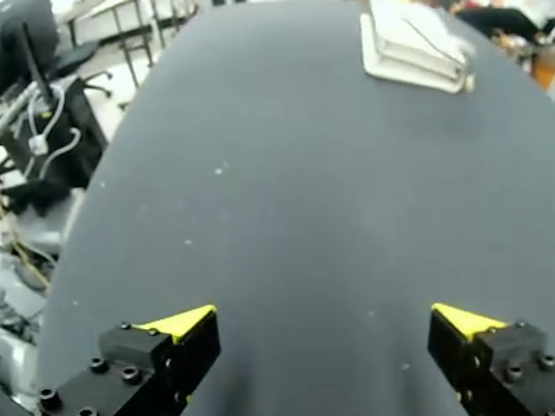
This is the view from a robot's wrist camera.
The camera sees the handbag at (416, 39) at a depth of twelve inches.
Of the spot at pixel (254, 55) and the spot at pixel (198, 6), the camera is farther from the spot at pixel (198, 6).
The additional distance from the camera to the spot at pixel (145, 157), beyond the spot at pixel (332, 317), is four inches.
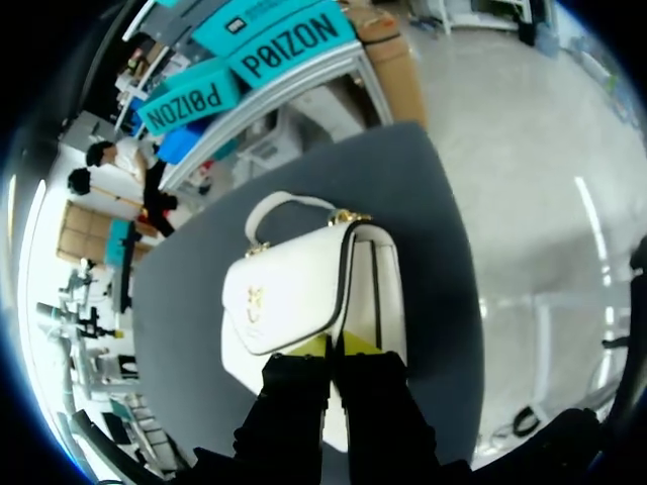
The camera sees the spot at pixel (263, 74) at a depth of eighteen inches.
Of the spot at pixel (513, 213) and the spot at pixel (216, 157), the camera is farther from the spot at pixel (216, 157).
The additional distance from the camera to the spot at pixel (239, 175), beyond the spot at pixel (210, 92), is forty-one inches.
